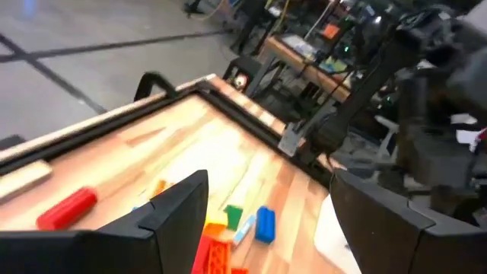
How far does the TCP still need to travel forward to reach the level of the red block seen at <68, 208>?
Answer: The axial distance from the jaws to the red block seen at <68, 208> is 15.4 centimeters.
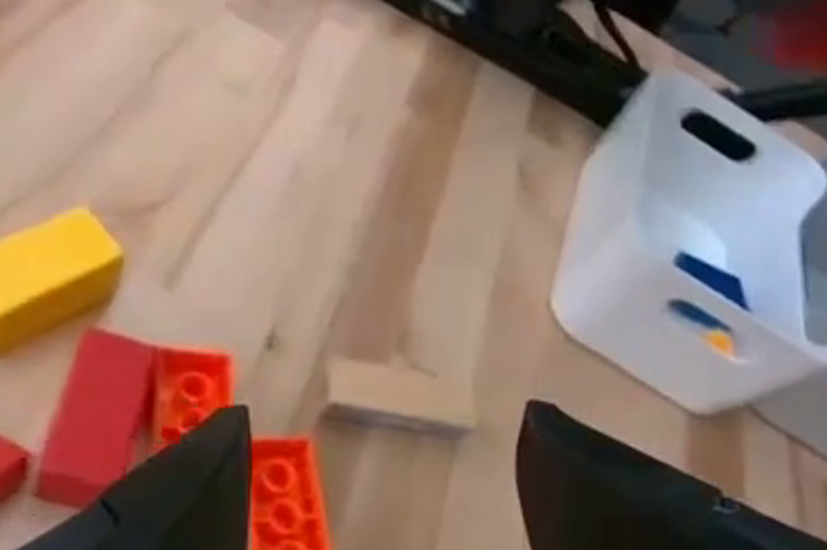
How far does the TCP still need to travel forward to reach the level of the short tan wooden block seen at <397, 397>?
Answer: The axial distance from the jaws to the short tan wooden block seen at <397, 397> is 20.8 centimeters.
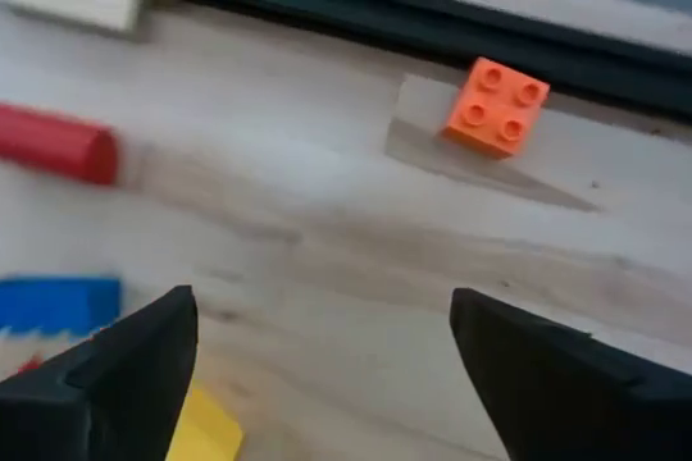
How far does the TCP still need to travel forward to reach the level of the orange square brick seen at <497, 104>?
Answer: The axial distance from the jaws to the orange square brick seen at <497, 104> is 8.6 centimeters.
